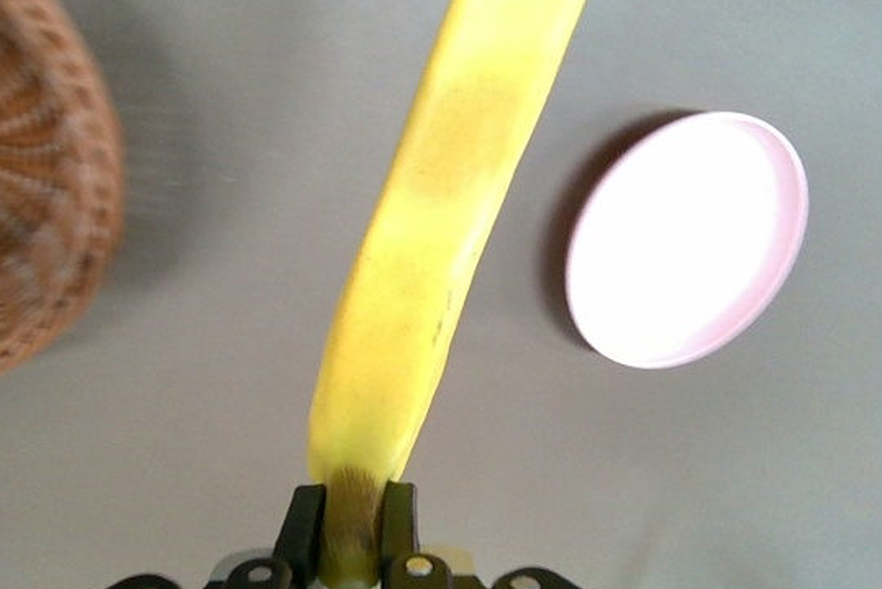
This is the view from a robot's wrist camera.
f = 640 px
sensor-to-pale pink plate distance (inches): 19
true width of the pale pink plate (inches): 8
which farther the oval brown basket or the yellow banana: oval brown basket
